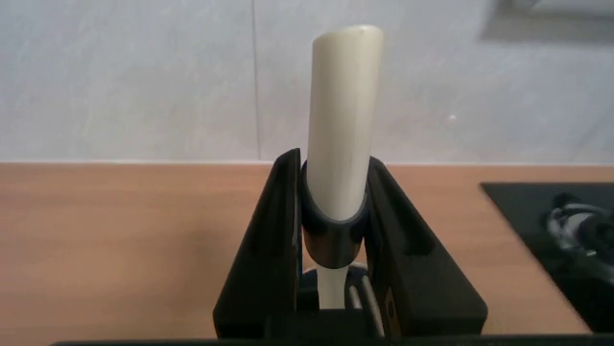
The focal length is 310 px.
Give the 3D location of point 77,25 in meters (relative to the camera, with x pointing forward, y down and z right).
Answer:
(0.531, -0.262, -0.396)

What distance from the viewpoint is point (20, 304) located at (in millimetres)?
430

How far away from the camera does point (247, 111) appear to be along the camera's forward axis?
2.177 feet

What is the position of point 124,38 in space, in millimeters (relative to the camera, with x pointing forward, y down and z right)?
(551, -247, -326)

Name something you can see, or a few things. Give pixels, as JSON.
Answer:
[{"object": "upright cream utensil handle", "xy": [342, 106]}]

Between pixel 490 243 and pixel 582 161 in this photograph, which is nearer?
pixel 490 243

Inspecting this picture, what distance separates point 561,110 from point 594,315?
1.525ft

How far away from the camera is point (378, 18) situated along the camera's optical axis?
559 mm

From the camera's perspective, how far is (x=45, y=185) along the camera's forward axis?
605 mm

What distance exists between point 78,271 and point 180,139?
32.6 cm

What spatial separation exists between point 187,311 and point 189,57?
44.1 cm

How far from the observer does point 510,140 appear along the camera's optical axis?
77.4cm

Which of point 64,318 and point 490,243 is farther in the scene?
point 490,243

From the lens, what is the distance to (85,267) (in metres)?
0.480

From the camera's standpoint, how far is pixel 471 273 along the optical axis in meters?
0.545

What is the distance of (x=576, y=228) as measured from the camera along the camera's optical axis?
2.136 feet

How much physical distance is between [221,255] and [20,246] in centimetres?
32.0
